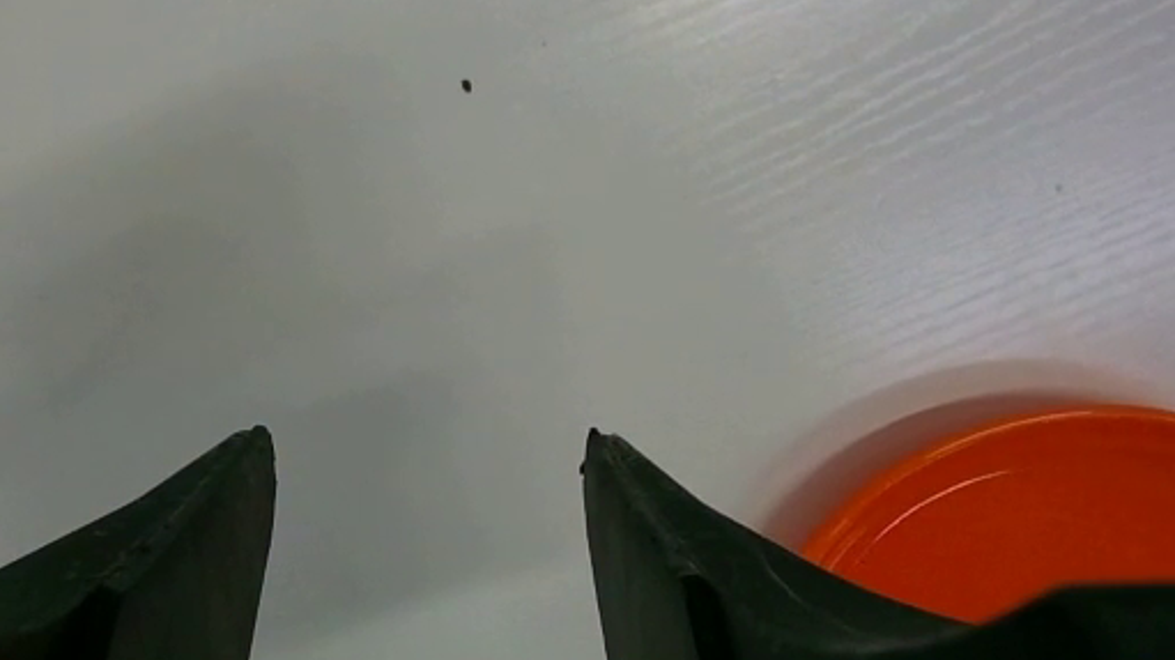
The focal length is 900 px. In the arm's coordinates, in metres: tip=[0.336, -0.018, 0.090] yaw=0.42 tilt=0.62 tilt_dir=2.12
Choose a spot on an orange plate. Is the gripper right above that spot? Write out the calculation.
Orange plate: pixel (1033, 513)
Spot straight below the gripper: (467, 332)
Offset right in the picture ≈ 0.146 m
Offset up in the picture ≈ -0.046 m
Picture right, in the arm's axes = (cos(yaw), sin(yaw)) = (cos(0.42), sin(0.42)) = (0.913, 0.408)
Picture up, in the arm's axes = (-sin(yaw), cos(yaw)) = (-0.408, 0.913)
Move = offset right * picture right + offset up * picture up = 0.146 * (0.913, 0.408) + (-0.046) * (-0.408, 0.913) = (0.152, 0.018) m
Target = tip + move = (0.336, -0.018) + (0.152, 0.018) = (0.488, 0.000) m
Distance to move = sqrt(0.152^2 + 0.018^2) = 0.153 m
Lined up (within 0.02 m)? 0.153 >= 0.02, so no
